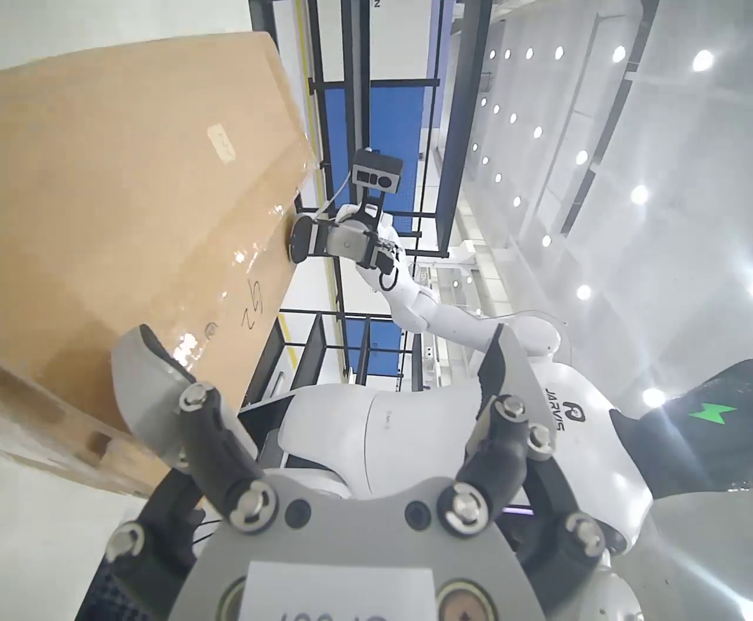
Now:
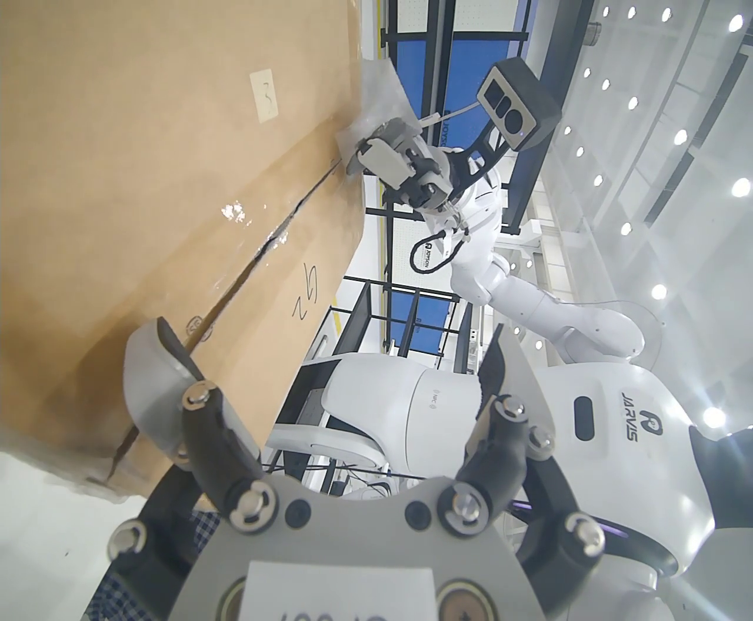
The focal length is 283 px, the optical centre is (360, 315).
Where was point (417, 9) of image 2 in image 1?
[337, 63]
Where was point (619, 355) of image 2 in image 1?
[540, 355]
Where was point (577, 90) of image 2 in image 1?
[490, 125]
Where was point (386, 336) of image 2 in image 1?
[345, 364]
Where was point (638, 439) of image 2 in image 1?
[565, 428]
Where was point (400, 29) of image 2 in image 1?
[325, 79]
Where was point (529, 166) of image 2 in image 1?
[449, 197]
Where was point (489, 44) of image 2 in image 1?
[405, 90]
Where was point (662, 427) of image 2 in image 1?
[584, 414]
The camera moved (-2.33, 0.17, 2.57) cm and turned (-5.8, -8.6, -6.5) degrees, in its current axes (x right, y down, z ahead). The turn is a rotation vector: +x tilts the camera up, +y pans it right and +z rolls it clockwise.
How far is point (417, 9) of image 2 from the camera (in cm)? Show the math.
Same point in image 1: (337, 63)
Lens distortion: too large to triangulate
Depth ≈ 210.5 cm
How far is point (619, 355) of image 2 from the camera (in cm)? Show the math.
Same point in image 1: (540, 355)
Lens distortion: too large to triangulate
Depth ≈ 48.6 cm
